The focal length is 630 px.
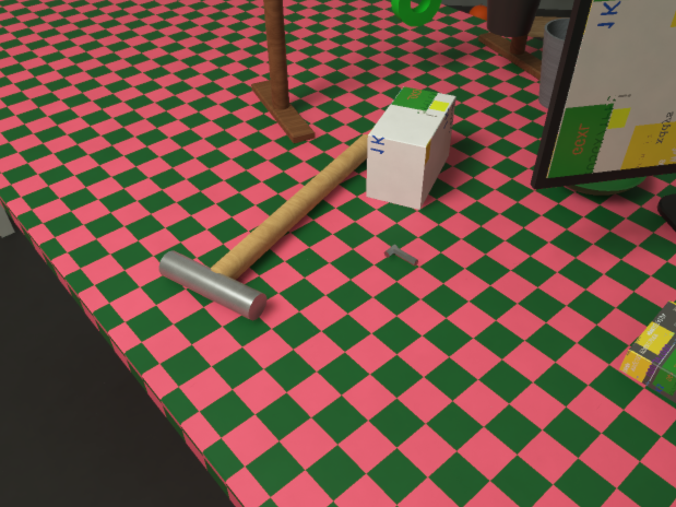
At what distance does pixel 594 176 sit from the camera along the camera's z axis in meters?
0.542

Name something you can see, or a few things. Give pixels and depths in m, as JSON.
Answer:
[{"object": "hammer", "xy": [259, 242], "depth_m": 0.623}, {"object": "box", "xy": [410, 146], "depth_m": 0.648}]

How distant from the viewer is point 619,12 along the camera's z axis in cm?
44.3

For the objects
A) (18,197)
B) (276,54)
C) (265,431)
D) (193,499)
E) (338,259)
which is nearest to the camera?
(265,431)

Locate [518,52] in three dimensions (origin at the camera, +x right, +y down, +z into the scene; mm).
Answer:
(276, -307, 960)

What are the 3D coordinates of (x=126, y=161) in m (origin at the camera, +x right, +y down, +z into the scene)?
(-0.261, -0.114, 0.774)

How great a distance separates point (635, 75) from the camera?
1.577 ft

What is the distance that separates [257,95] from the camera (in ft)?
2.914

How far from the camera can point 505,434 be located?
1.594 ft

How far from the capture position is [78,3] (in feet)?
3.824

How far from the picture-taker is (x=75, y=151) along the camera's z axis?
0.791 meters

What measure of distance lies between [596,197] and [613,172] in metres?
0.177

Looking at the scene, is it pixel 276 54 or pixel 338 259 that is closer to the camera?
pixel 338 259

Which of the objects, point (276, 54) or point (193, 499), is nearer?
point (276, 54)

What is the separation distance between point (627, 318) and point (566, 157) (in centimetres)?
16.6

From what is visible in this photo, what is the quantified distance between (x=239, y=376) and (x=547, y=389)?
25.6cm

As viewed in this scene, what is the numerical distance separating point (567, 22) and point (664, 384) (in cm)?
53.5

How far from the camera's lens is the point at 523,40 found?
948 millimetres
